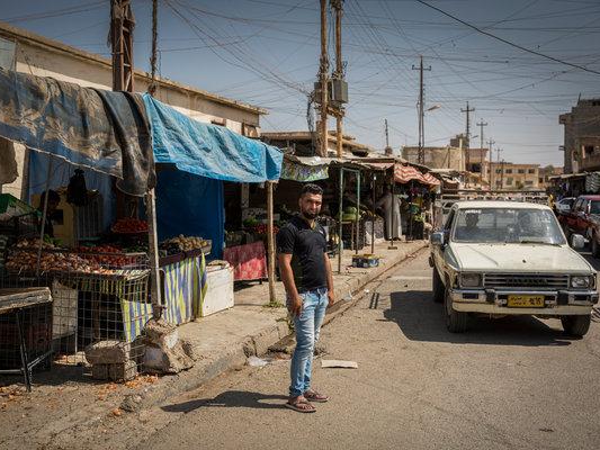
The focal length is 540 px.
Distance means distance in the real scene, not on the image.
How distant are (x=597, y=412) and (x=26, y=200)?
26.0 feet

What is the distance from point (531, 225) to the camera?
870 centimetres

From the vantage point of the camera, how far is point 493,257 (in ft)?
25.4

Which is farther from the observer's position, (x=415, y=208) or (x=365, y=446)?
(x=415, y=208)

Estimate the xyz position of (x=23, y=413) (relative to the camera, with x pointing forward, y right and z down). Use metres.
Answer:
(4.57, -2.34, 1.59)

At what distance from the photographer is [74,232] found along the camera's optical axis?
908 cm

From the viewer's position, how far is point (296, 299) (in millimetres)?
4711

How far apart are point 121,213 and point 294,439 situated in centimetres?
597

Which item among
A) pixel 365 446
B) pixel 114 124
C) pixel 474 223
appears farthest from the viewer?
pixel 474 223

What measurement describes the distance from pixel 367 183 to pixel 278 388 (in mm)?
16964

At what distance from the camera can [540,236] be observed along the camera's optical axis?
8528 millimetres

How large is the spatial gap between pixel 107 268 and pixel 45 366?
1.28 meters

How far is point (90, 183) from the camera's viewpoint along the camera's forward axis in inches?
362

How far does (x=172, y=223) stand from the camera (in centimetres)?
999

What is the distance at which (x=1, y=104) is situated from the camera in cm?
449

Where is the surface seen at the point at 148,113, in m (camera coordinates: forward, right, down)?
(5.68, -1.59, -1.17)

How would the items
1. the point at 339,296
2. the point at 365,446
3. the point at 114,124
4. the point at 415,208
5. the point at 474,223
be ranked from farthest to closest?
the point at 415,208 > the point at 339,296 > the point at 474,223 > the point at 114,124 > the point at 365,446

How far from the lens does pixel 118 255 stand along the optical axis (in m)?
6.65

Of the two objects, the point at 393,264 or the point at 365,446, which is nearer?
the point at 365,446

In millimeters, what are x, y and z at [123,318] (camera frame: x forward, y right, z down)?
(6192, -2017, 1073)

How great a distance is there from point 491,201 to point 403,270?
6365 millimetres

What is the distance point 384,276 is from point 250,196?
4442 mm

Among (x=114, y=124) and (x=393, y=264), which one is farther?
(x=393, y=264)
